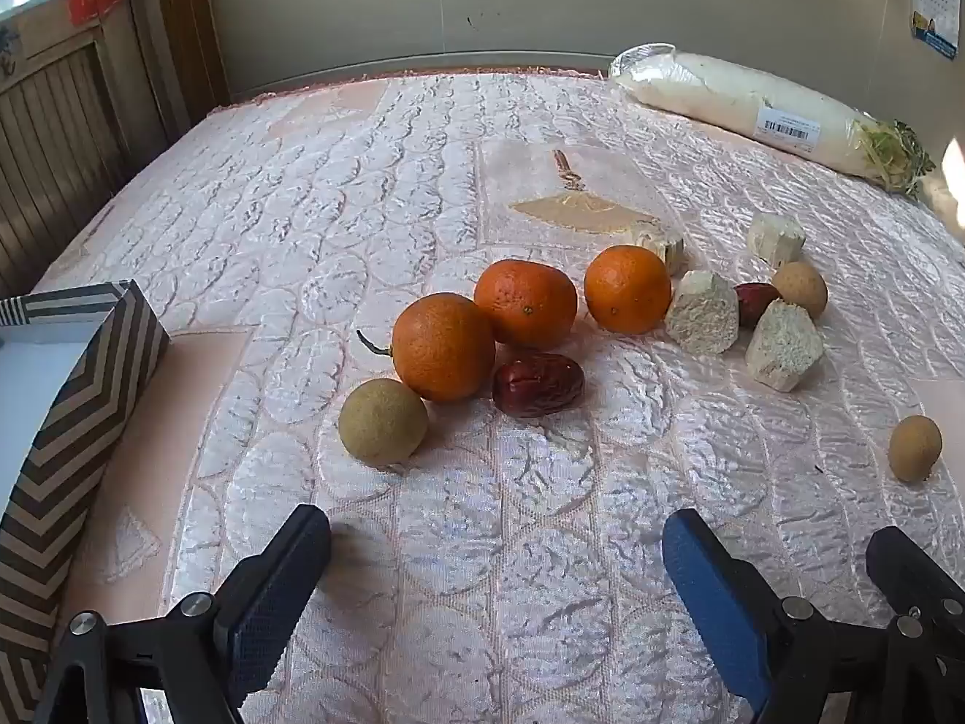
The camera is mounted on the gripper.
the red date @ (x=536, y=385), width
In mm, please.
18 mm
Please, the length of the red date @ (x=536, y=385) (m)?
0.028 m
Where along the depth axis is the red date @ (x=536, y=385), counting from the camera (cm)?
12.7 cm
